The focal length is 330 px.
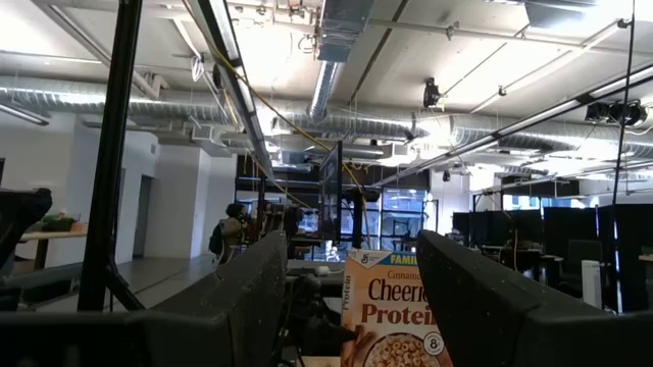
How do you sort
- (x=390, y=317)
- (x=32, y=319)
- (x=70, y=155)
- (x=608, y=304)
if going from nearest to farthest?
(x=32, y=319) < (x=390, y=317) < (x=608, y=304) < (x=70, y=155)

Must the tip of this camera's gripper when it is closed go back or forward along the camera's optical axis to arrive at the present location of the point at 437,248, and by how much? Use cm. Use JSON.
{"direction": "back", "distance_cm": 1.8}

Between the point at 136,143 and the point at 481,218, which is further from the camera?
the point at 136,143

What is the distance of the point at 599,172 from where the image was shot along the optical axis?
489.3cm

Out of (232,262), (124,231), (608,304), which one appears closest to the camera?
(232,262)

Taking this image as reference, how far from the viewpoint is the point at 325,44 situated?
2635 mm

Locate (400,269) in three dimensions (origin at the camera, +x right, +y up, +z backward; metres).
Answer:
(0.135, -0.150, -0.592)

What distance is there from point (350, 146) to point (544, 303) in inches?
205.35

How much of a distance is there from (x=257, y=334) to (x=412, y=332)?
59.1 cm

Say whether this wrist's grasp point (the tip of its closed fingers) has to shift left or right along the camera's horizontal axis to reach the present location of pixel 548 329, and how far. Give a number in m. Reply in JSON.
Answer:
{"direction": "right", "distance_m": 0.026}

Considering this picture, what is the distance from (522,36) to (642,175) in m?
3.23

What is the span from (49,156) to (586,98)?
233.90 inches

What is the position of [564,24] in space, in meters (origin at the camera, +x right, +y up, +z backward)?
(1.619, 1.084, -2.217)

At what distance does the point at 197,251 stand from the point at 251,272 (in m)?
5.90

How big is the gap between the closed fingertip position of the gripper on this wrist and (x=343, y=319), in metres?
0.51

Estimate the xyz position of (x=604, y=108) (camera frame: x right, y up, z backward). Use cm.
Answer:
(326.4, 90.0, -383.5)

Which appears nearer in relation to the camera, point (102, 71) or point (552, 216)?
point (102, 71)

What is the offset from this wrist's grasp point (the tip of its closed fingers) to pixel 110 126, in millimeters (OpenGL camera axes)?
(-463, 143, -588)

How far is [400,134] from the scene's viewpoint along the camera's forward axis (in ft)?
14.83

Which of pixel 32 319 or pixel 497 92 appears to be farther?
pixel 497 92

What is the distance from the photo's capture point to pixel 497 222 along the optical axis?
444.6 centimetres

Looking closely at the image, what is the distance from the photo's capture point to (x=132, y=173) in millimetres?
5226

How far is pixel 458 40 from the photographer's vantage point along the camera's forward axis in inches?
122.33

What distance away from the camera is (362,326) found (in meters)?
0.57

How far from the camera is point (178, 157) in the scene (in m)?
5.66

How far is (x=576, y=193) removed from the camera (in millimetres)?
4916

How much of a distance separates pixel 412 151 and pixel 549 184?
2.13 meters
